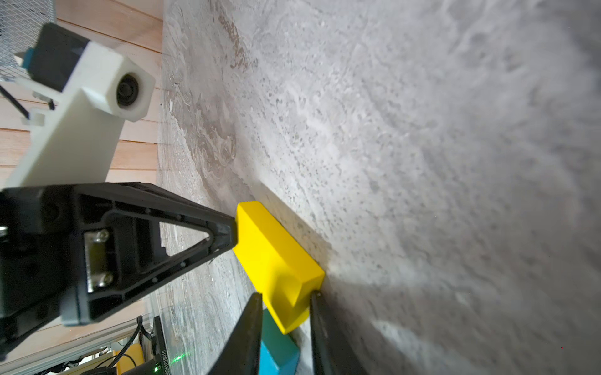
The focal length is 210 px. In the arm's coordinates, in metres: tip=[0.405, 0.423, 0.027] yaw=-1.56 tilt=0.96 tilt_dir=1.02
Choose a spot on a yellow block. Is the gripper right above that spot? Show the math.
Yellow block: at (285, 274)
Going straight down, the gripper lands at: (289, 304)
Gap right in the picture ≈ 0.002 m
Gap up in the picture ≈ 0.015 m
Picture right, in the arm's axes = (cos(yaw), sin(yaw)) = (cos(-1.56), sin(-1.56)) = (0.011, -1.000)
Picture up, in the arm's axes = (-sin(yaw), cos(yaw)) = (1.000, 0.011)
Move = gap right · picture right + gap up · picture up = 0.002 · (0.011, -1.000) + 0.015 · (1.000, 0.011) = (0.015, -0.002) m
Goal = tip + move = (0.405, 0.423) + (0.015, -0.002) = (0.420, 0.421) m
Length of the move = √(0.015² + (-0.002)²) = 0.015 m
Lined up (within 0.02 m)? 0.015 < 0.02, so yes
